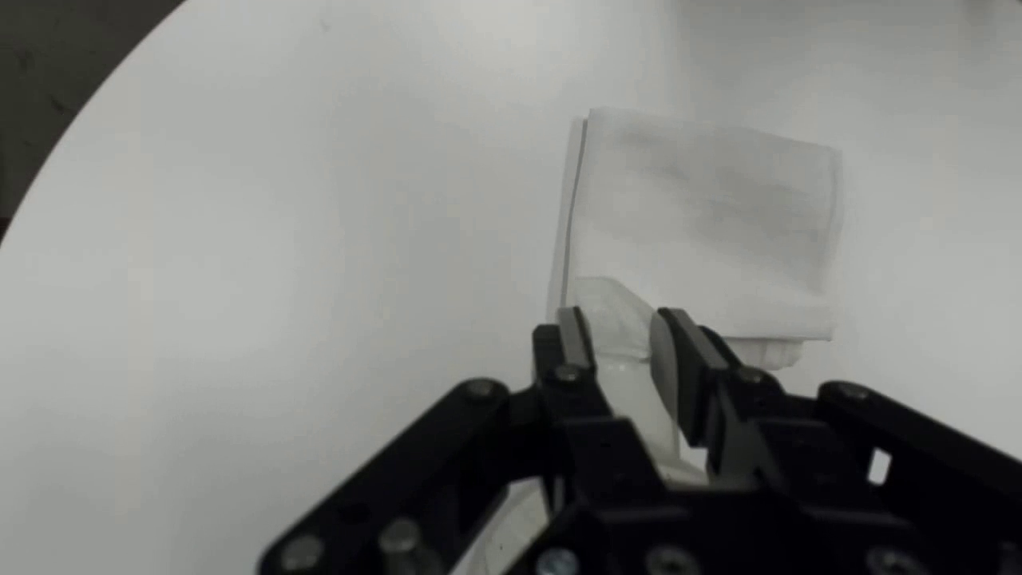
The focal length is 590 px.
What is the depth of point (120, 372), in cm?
36.7
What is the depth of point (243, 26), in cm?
37.7
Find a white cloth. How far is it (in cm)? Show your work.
Pixel: (707, 202)
Edges: (570, 220), (831, 259)
Span in the image = √((831 - 570)² + (259 - 220)²) = 264 px
Actual span ≈ 17.5 cm
Distance from the camera = focal length × actual span / span in the image = 590 × 17.5 / 264 = 39.1 cm
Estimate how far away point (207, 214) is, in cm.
37.4
